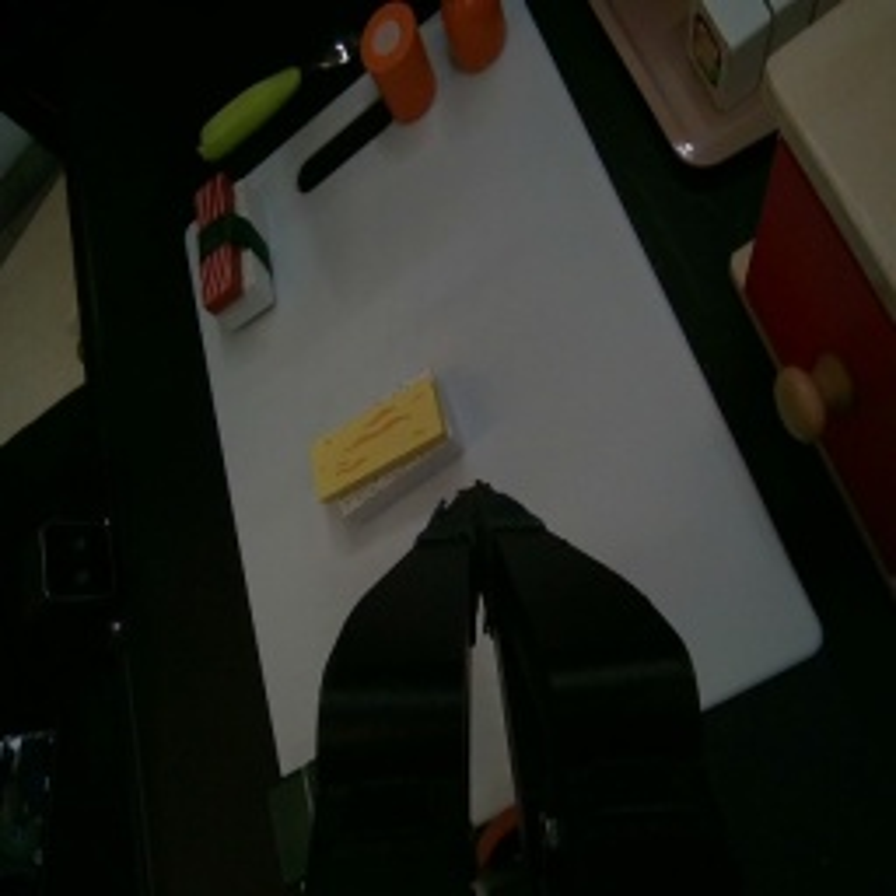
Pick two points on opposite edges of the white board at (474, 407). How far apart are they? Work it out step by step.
True span ≈ 26.5 cm
Opposite edges: (235, 519), (670, 317)
Apparent span = √((670 - 235)² + (519 - 317)²) = 480 px
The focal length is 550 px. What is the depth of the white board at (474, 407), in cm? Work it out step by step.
Distance = focal length × true span / apparent span = 550 × 26.5 / 480 = 30.4 cm
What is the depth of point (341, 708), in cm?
7.2
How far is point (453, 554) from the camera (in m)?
0.104
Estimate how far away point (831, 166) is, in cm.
16.4
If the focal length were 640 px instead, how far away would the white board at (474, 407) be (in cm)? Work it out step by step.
Distance = focal length × true span / apparent span = 640 × 26.5 / 480 = 35.3 cm
